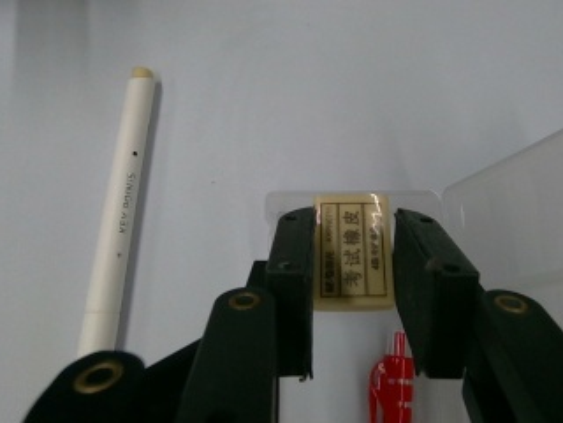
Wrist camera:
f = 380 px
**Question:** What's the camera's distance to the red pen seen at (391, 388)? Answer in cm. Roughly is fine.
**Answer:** Along the camera's viewing axis, the red pen seen at (391, 388) is 14 centimeters out.

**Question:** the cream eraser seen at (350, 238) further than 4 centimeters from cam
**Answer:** Yes

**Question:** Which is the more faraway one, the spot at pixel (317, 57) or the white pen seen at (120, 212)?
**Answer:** Of the spot at pixel (317, 57) and the white pen seen at (120, 212), the camera is farther from the spot at pixel (317, 57).

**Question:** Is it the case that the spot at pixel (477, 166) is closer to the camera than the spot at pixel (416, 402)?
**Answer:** No

